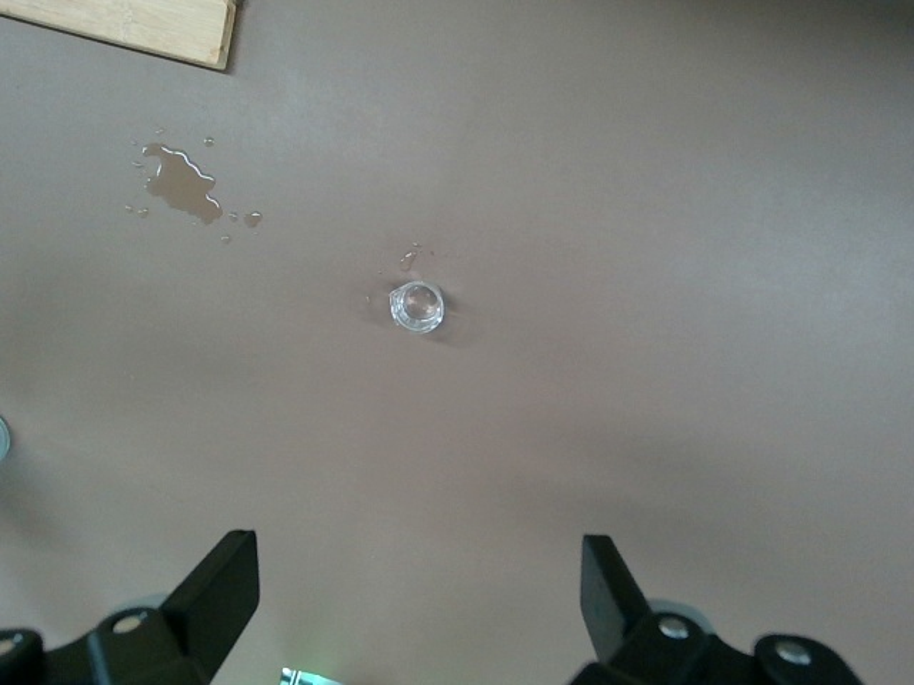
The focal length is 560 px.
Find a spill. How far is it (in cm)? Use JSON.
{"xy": [179, 181], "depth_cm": 55.9}
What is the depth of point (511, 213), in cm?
55.0
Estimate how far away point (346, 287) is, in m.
0.57
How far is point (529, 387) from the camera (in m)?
0.58
